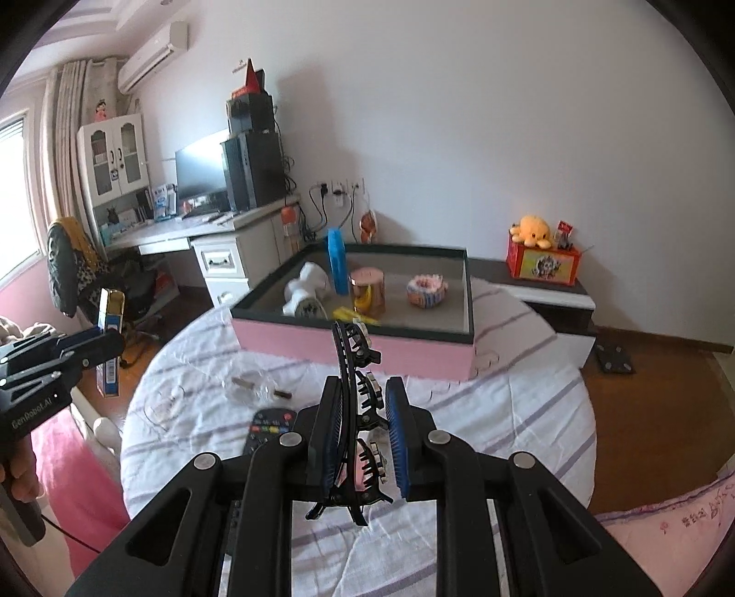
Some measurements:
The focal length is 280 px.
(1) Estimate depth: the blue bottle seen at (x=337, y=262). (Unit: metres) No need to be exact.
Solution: I'd estimate 0.40 m.
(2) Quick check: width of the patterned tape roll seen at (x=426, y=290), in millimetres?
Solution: Looks like 57 mm.
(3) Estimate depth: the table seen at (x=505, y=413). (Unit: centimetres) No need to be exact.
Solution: 22 cm, roughly.
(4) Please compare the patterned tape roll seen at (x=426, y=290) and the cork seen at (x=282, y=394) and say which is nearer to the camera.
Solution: It's the cork.
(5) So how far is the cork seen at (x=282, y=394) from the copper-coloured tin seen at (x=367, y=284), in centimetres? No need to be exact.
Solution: Close to 17 cm.
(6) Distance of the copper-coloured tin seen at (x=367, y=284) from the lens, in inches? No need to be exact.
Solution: Close to 14 in.
